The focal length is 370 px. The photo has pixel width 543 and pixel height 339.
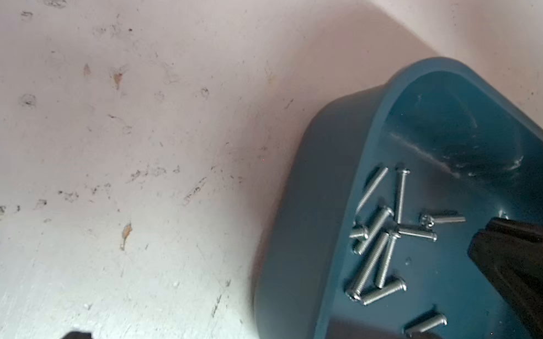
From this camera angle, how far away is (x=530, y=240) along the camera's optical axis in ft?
0.684

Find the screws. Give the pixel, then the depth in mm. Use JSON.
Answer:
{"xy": [378, 248], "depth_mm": 234}

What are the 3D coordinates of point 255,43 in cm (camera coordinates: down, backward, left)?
(-6.1, -18.6, 0.9)

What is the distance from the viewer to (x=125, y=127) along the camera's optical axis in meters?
0.156

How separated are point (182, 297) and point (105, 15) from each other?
0.123 meters

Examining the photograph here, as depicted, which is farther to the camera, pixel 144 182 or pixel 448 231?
pixel 448 231

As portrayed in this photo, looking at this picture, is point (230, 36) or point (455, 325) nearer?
point (230, 36)

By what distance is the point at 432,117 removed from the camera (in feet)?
0.693

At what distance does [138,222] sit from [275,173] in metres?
0.073

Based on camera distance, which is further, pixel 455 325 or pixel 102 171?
pixel 455 325

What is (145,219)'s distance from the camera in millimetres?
163

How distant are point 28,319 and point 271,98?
5.54 inches

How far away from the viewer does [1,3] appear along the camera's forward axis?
12.9 cm

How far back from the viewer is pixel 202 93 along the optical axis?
173 mm

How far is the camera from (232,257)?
0.613ft

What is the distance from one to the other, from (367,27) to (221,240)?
148mm

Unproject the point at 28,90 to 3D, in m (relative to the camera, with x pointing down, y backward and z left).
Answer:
(-0.029, -0.136, 0.095)

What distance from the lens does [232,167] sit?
184mm
